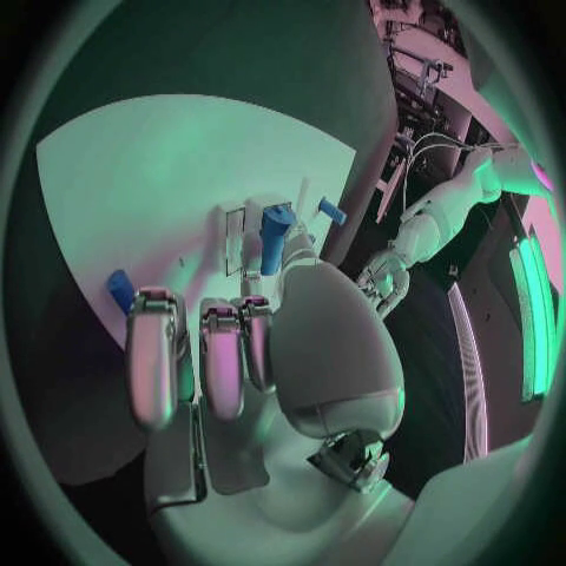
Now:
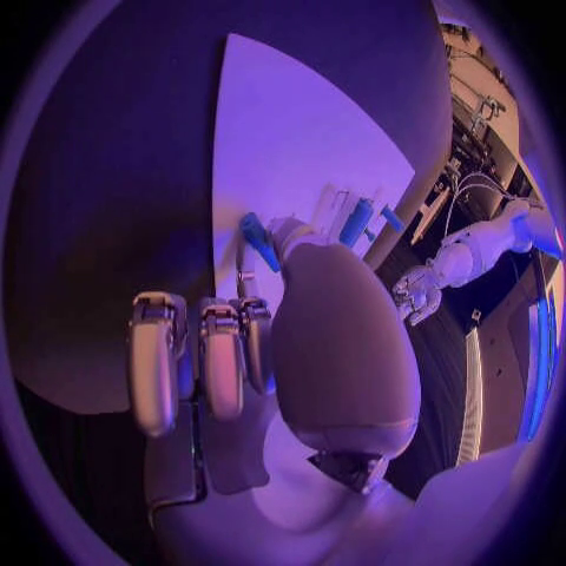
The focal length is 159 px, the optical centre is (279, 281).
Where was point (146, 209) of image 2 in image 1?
[43, 316]
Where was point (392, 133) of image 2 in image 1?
[302, 112]
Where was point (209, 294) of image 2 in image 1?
[129, 364]
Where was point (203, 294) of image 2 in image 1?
[123, 366]
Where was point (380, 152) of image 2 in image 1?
[289, 141]
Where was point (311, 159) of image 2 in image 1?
[172, 196]
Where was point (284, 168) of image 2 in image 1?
[139, 224]
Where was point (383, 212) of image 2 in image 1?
[321, 208]
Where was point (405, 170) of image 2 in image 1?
[340, 152]
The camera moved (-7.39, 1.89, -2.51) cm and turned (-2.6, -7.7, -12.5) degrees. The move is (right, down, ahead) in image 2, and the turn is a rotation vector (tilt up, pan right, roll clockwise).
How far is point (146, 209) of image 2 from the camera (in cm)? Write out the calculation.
Match in image 1: (43, 316)
Lens distortion: too large to triangulate
Depth by eye ≈ 7.6 cm
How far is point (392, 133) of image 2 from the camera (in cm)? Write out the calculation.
Match in image 1: (302, 112)
Lens distortion: too large to triangulate
Depth by eye ≈ 13.7 cm
